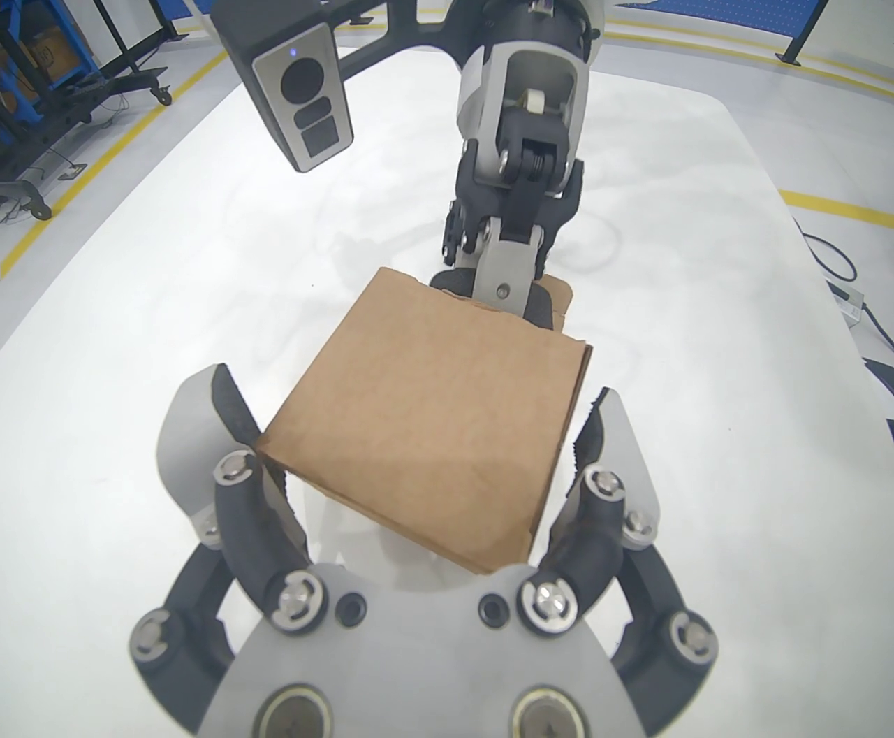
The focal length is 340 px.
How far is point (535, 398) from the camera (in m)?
0.106
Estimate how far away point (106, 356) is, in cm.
20.5
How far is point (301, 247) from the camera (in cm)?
25.1
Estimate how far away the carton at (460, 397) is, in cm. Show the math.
Physical span ~ 8.2 cm
Endpoints: (334, 332), (560, 449)
Apparent span = sqrt((560 - 334)**2 + (449 - 332)**2) = 254 px
Distance from the camera = focal length * physical span / apparent span = 340 * 8.2 / 254 = 11.0 cm
